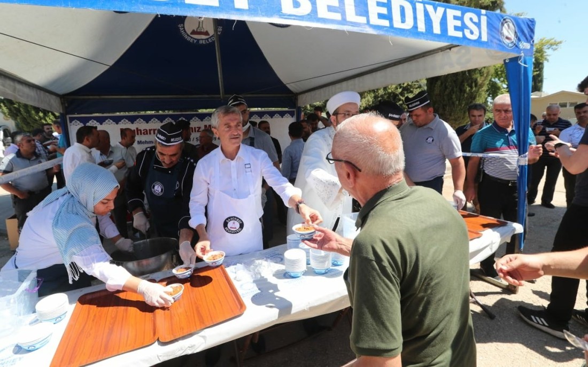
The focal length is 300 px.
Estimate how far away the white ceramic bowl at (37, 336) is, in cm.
130.7
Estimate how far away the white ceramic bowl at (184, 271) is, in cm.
182.6
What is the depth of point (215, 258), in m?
1.86
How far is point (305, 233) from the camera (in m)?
1.78
